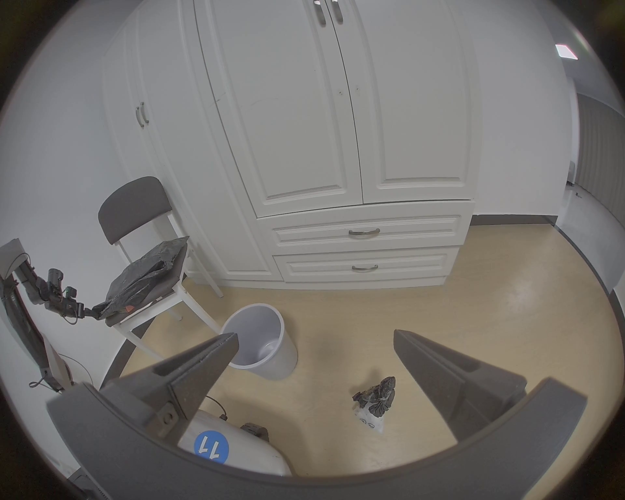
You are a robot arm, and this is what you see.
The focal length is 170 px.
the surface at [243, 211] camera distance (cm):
62.8
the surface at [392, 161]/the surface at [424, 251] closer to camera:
surface at [392, 161]
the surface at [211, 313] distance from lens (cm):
86.5
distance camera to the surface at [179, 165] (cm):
53.5
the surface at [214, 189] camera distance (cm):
58.5
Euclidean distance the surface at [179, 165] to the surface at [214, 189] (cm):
20.1
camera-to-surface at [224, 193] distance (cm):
59.3
